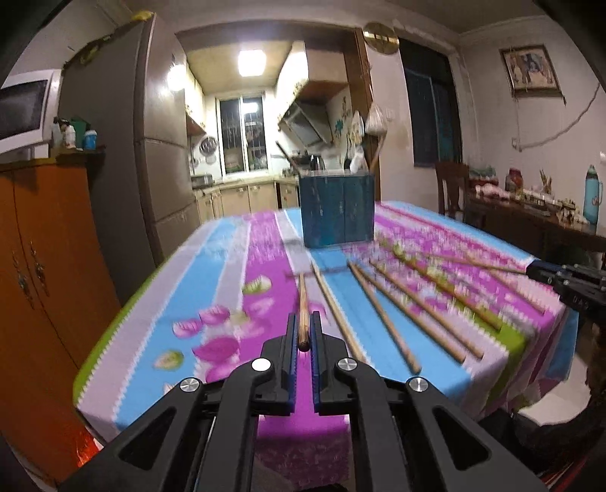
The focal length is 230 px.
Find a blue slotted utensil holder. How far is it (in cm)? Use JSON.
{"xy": [336, 208], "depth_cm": 42.5}
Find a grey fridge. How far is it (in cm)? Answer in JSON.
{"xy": [121, 170], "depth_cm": 68.7}
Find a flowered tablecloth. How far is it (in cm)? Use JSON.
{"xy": [227, 303], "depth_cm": 29.3}
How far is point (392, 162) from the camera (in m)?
1.624
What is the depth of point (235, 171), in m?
3.463
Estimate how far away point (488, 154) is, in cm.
165.4
